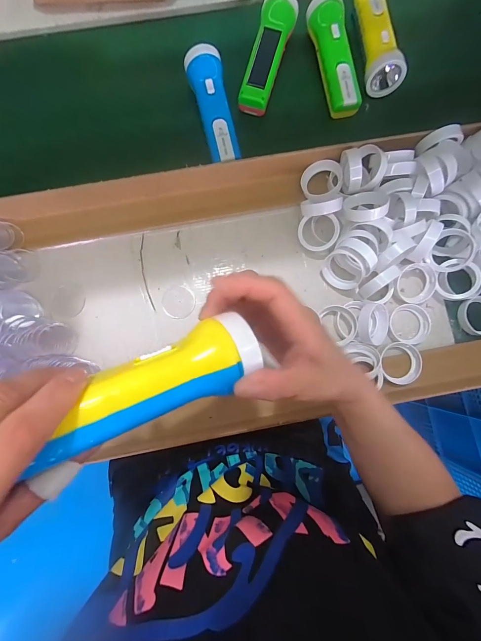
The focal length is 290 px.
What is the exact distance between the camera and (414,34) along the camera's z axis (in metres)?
0.492

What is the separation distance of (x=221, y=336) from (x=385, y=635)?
0.394 m

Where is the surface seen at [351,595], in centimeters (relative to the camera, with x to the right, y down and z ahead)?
(13.4, 33.4, 35.2)

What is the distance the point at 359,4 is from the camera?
42.6 cm

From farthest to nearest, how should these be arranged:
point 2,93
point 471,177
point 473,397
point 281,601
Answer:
point 473,397, point 2,93, point 281,601, point 471,177

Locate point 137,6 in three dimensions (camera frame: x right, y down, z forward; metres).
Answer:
(-0.161, -0.487, 0.450)

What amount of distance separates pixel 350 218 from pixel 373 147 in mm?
93

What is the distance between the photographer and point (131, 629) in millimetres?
186

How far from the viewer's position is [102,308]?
0.395 m

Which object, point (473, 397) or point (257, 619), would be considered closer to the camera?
point (257, 619)

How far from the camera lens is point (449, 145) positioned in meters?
0.384

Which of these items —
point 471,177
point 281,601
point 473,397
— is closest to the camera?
point 471,177

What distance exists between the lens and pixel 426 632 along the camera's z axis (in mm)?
283

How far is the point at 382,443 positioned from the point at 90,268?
0.405 meters

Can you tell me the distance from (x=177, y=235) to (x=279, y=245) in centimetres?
14.3

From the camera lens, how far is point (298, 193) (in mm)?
402

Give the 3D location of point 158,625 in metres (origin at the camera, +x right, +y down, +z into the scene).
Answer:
(-0.053, 0.196, 0.186)

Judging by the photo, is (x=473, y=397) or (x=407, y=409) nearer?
(x=473, y=397)

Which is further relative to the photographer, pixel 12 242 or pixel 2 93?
pixel 2 93

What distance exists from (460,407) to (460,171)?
634 mm

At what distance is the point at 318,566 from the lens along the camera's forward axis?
388 mm

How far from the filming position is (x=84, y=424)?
148mm

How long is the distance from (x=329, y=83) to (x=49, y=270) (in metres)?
0.474
